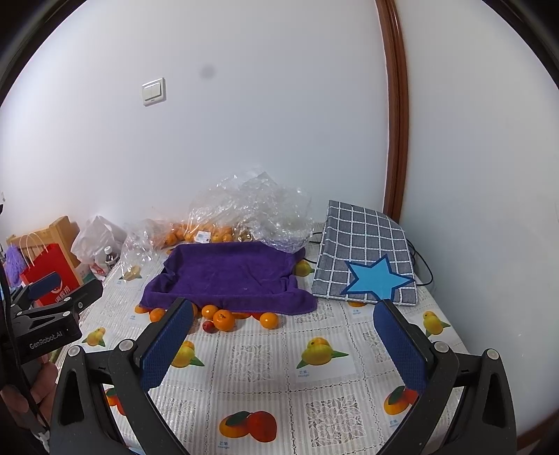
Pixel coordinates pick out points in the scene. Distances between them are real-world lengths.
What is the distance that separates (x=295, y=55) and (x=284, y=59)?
3.5 centimetres

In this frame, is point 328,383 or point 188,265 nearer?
point 328,383

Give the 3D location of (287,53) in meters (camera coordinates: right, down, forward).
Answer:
(0.010, -0.569, 0.481)

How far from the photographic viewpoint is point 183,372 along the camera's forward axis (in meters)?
0.287

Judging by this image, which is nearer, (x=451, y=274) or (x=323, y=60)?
(x=451, y=274)

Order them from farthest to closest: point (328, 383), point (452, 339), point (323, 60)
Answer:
point (323, 60), point (452, 339), point (328, 383)

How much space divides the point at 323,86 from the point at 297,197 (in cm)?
37.3

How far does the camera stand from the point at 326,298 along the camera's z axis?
1.410 feet

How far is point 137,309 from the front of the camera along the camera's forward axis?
1.320 ft

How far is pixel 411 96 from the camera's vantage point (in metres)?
0.487

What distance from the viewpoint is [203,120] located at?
0.575 metres

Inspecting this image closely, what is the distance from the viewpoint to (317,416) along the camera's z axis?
0.748 ft

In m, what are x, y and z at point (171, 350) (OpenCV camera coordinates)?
(-0.052, 0.052, 0.079)

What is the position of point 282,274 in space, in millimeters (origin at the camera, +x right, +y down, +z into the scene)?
(-3, 83, 489)

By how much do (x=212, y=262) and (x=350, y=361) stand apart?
0.420 metres

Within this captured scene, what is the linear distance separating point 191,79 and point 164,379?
78.4cm

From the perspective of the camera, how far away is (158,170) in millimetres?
637

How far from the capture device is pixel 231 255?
58.1cm

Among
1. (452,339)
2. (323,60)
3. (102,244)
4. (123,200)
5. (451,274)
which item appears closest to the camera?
(452,339)

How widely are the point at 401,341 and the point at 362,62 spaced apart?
0.775m

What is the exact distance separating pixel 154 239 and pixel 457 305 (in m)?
0.887

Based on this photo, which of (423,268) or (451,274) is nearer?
(451,274)

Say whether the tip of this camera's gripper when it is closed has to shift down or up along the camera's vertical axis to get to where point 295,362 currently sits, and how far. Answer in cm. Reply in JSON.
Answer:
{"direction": "down", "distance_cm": 16.9}

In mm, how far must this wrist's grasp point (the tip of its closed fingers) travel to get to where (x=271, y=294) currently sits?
291

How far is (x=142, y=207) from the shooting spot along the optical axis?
2.284 feet

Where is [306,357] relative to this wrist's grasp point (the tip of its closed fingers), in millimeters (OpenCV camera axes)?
(37, 165, 193)

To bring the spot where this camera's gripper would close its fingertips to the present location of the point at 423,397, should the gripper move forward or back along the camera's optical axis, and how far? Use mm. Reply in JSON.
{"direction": "back", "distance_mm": 86}
